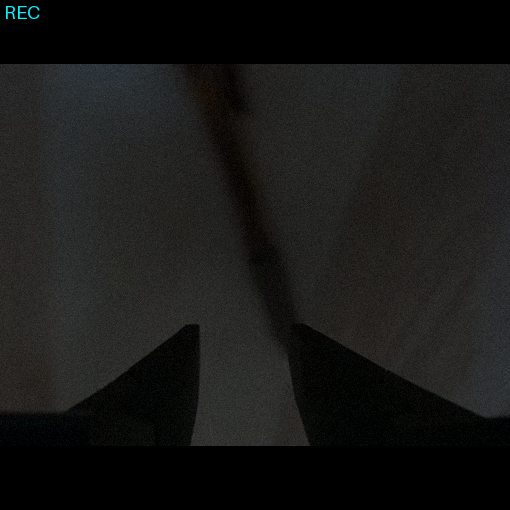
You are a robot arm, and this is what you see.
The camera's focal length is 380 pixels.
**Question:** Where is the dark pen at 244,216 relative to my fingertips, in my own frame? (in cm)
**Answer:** Left by 0.1 centimetres, then up by 3.4 centimetres, then forward by 1.8 centimetres.

